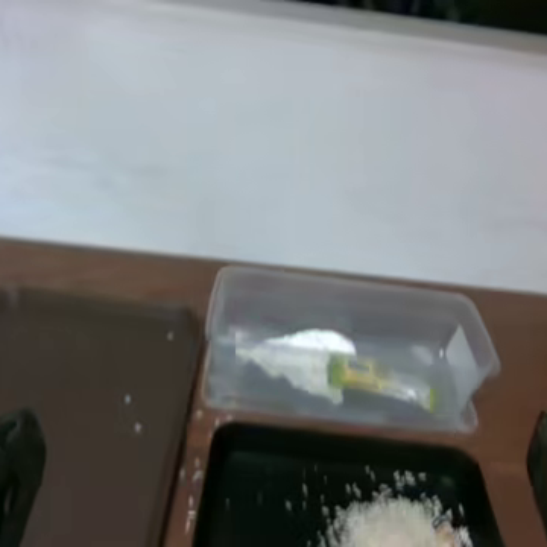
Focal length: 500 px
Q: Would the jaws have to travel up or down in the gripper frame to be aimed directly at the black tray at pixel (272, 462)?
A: Go down.
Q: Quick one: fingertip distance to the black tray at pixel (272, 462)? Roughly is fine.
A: My estimate: 44 centimetres.
